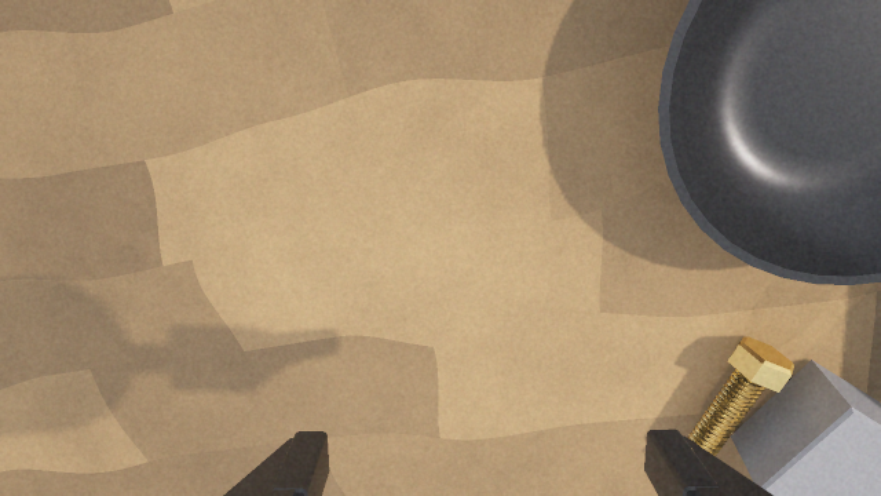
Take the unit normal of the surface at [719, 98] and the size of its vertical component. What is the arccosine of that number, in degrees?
26
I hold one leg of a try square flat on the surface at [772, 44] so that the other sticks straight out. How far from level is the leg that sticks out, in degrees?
90
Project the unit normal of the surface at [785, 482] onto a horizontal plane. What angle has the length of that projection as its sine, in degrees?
1
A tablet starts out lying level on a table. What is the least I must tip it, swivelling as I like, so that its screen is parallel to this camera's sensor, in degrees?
23
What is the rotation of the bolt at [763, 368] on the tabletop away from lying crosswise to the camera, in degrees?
69
